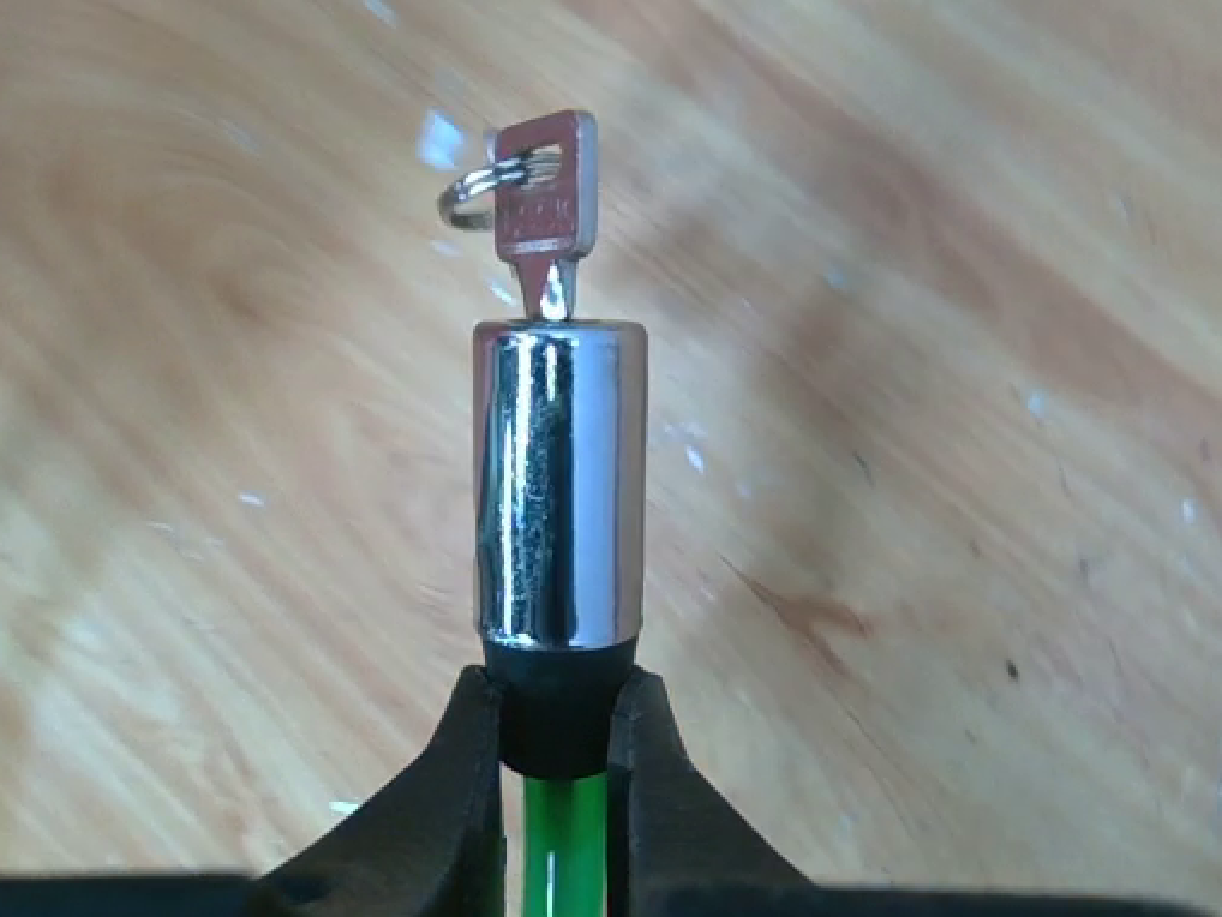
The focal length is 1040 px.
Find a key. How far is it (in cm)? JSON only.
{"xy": [546, 207], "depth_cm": 11.6}
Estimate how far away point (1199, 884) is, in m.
0.174
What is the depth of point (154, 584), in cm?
23.7
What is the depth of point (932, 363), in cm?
17.5
